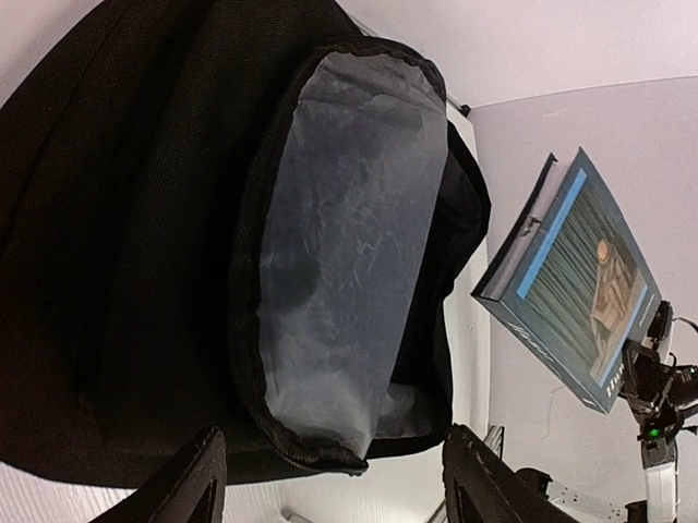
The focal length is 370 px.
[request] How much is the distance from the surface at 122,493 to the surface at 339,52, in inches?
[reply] 10.9
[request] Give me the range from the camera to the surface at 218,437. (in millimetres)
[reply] 87
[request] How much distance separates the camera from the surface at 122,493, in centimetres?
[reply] 15.5
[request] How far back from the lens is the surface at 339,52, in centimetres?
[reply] 18.7
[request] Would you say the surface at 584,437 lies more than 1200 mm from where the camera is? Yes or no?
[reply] no
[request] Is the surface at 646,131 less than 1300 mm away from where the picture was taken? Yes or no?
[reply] yes
